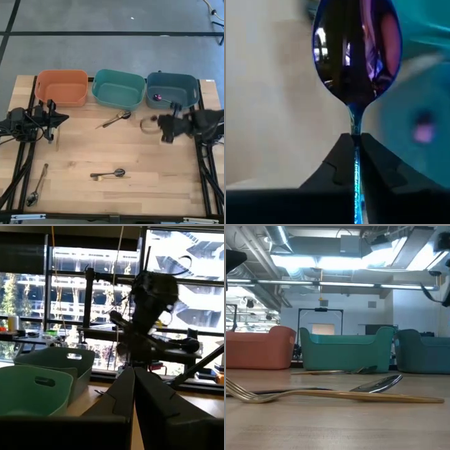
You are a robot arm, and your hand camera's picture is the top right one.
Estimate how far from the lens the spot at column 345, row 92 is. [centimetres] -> 10.4 cm
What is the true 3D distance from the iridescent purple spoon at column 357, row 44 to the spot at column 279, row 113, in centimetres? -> 17.8 cm
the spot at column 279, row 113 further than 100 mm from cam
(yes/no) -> yes
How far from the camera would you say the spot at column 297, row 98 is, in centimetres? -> 26.9 cm
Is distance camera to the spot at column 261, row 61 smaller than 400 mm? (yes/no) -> yes
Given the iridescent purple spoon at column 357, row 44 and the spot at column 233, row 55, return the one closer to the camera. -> the iridescent purple spoon at column 357, row 44
